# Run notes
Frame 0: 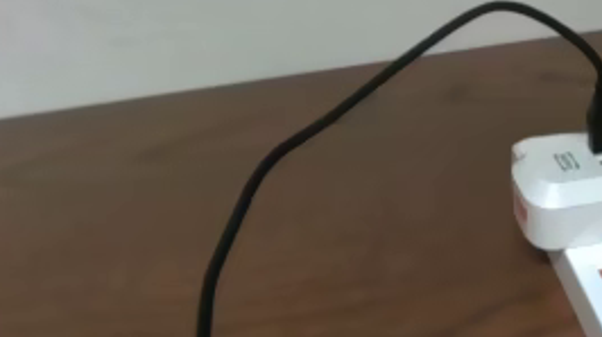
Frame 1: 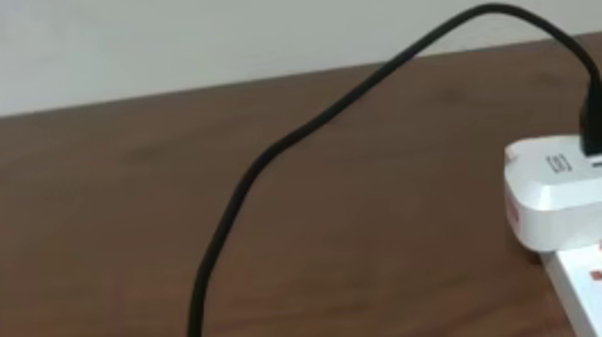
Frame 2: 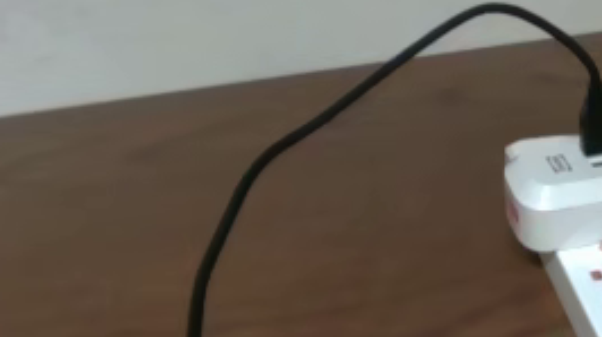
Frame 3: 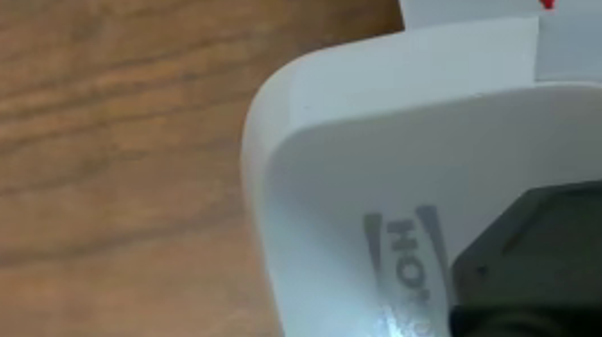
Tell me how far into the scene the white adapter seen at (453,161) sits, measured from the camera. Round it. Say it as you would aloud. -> Seven centimetres
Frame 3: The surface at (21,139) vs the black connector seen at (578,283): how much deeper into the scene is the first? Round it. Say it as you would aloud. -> Fifteen centimetres
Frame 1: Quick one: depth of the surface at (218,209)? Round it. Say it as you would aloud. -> Forty-seven centimetres
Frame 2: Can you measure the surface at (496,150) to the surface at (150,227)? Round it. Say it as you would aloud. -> Twenty-two centimetres
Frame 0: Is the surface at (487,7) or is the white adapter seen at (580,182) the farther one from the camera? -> The surface at (487,7)
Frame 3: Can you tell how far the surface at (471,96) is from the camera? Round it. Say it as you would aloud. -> Seven centimetres
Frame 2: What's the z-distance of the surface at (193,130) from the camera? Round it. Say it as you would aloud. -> Fifty-seven centimetres
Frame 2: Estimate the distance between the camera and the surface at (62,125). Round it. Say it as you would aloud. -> Sixty-two centimetres
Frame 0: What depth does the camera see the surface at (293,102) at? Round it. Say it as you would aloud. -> Fifty-eight centimetres
